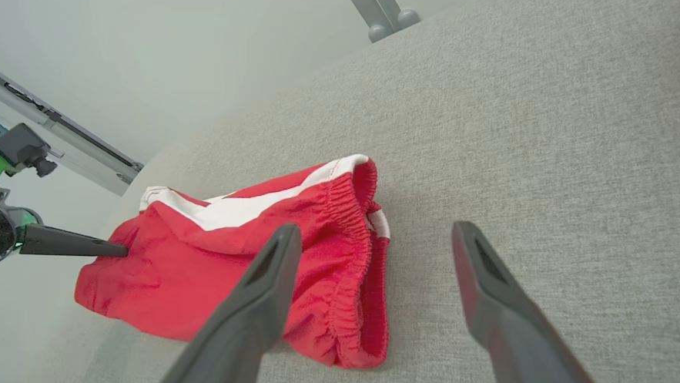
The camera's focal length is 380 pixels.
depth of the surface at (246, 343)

0.075m

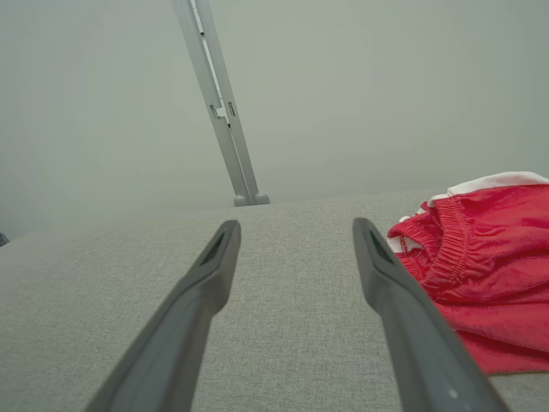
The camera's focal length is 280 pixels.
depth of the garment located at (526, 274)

0.184m

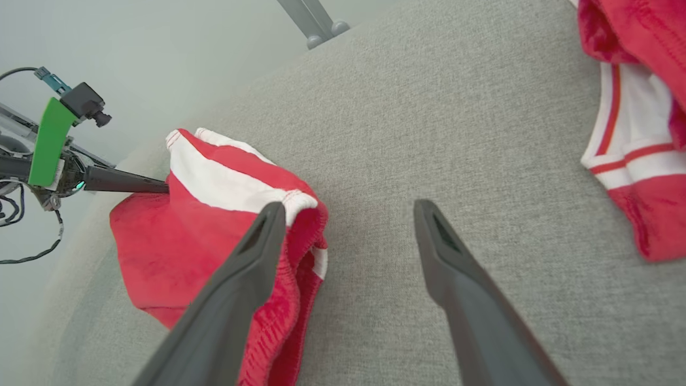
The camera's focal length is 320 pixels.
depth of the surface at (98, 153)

1.179m

